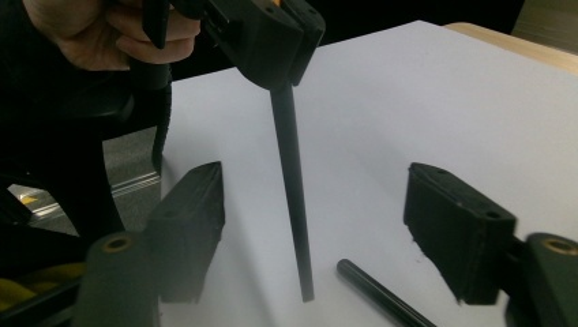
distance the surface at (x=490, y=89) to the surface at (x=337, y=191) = 251 mm.
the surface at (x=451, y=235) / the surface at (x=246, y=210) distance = 208 mm.
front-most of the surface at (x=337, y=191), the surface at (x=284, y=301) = The surface at (x=284, y=301).
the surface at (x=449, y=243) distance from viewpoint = 77 mm.
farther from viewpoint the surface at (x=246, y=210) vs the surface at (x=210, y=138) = The surface at (x=210, y=138).
